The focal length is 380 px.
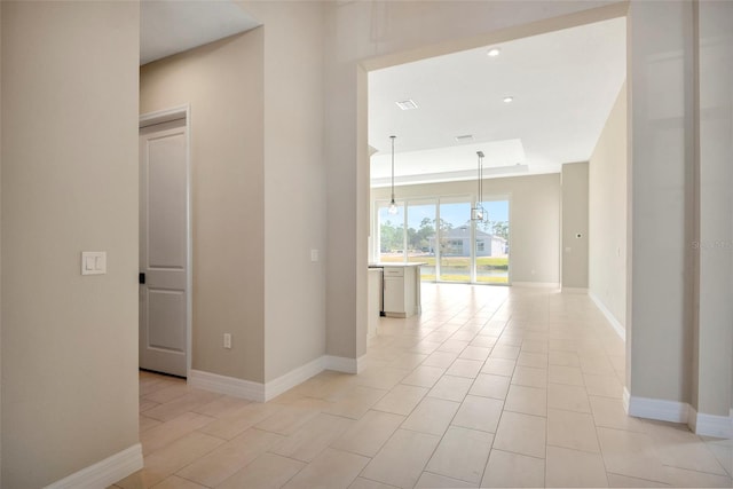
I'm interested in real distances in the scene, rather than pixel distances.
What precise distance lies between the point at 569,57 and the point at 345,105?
8.20 ft

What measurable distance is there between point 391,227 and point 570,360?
360 inches

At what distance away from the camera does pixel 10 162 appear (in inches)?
62.7

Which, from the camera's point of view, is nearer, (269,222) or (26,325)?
(26,325)

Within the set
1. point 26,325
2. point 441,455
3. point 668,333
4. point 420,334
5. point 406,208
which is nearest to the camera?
point 26,325

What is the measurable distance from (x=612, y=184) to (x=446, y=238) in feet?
20.4

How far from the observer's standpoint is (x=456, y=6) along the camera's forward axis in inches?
122

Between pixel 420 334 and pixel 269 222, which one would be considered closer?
pixel 269 222

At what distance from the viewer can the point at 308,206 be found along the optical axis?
11.4 feet

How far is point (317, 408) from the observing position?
281 cm

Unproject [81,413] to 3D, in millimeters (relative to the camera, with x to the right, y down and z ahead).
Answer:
(-1359, 810, 1825)

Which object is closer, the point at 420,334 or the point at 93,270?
the point at 93,270

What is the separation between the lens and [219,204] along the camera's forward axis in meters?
3.15

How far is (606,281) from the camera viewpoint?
6.55 metres

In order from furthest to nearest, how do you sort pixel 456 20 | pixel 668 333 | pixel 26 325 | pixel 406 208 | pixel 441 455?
1. pixel 406 208
2. pixel 456 20
3. pixel 668 333
4. pixel 441 455
5. pixel 26 325

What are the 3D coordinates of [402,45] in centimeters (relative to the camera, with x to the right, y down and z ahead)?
(31, -173, 331)

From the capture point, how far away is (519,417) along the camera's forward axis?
2641 mm

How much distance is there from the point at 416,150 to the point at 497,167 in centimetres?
352

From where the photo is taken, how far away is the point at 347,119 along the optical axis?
358cm

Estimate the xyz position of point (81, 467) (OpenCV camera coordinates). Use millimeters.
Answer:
(-1355, 1063, 1819)

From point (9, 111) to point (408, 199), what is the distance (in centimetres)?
1124

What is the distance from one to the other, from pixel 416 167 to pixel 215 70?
25.4 ft

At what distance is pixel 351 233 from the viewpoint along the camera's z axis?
3588 mm
